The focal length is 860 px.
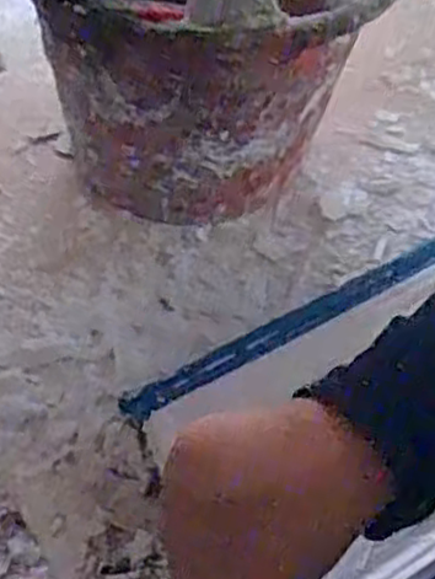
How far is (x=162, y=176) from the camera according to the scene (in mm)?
629

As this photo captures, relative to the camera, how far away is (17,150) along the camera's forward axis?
72.2 centimetres

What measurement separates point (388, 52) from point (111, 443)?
516 millimetres

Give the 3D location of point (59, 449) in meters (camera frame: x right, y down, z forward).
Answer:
(-0.099, 0.100, 0.530)

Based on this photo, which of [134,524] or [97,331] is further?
[97,331]

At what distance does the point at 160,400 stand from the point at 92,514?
3.21 inches

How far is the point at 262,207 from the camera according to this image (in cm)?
68.5

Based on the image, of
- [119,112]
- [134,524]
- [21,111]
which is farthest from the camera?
[21,111]

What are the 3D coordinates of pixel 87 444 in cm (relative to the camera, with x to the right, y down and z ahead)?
(-8.1, 9.7, 53.0)

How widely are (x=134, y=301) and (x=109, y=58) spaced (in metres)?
0.174

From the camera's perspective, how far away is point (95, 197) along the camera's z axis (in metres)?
0.688

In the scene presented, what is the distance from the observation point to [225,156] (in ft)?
1.997

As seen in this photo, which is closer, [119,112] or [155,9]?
[155,9]

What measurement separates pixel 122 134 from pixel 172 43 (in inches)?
4.25

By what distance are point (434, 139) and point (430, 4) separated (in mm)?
219

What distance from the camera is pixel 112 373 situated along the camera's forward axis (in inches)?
22.44

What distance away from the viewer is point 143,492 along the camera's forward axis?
51.5 cm

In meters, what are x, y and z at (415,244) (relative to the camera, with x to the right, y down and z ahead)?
(0.157, -0.036, 0.684)

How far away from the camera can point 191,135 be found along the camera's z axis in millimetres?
583

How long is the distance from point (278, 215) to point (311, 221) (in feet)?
0.088

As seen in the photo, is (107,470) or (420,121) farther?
(420,121)

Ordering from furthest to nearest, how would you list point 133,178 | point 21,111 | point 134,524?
point 21,111 → point 133,178 → point 134,524

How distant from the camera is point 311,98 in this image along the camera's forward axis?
60.2 cm
